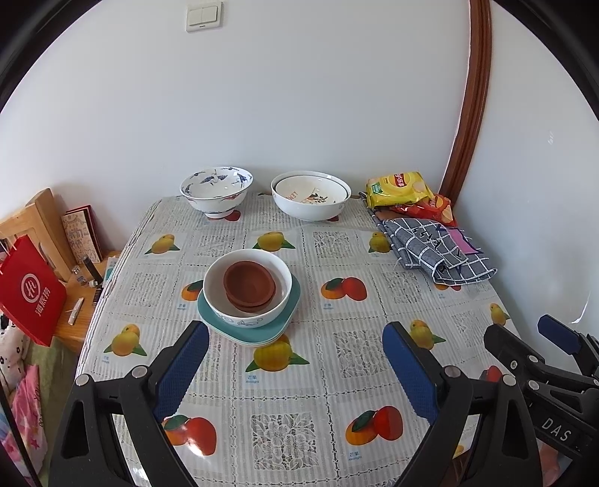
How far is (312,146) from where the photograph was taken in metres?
0.58

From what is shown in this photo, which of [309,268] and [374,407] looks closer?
[374,407]

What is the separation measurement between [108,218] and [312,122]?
2.431 ft

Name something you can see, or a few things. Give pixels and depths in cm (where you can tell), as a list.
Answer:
- blue-patterned bowl (216,191): 57.7 cm
- white bowl (215,296): 30.1 cm
- folded checked cloth (438,249)
- fruit-print table (284,405): 25.5 cm

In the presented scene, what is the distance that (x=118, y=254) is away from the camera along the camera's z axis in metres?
0.67

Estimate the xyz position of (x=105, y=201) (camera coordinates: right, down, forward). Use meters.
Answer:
(-0.640, -0.202, 0.561)

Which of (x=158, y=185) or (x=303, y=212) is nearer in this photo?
(x=303, y=212)

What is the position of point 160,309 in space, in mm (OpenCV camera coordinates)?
(-230, 83, 339)

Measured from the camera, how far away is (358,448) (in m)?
0.21

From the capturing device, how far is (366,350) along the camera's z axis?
12.59 inches

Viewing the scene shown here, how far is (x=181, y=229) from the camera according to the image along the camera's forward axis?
1.635ft

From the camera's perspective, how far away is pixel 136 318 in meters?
0.32

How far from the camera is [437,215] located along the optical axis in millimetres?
539

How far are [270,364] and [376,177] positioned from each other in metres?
0.62

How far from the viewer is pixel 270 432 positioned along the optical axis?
0.746 feet

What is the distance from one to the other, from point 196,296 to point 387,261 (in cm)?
38.2

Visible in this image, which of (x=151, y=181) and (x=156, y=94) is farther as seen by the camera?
(x=151, y=181)

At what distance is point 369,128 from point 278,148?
268 mm
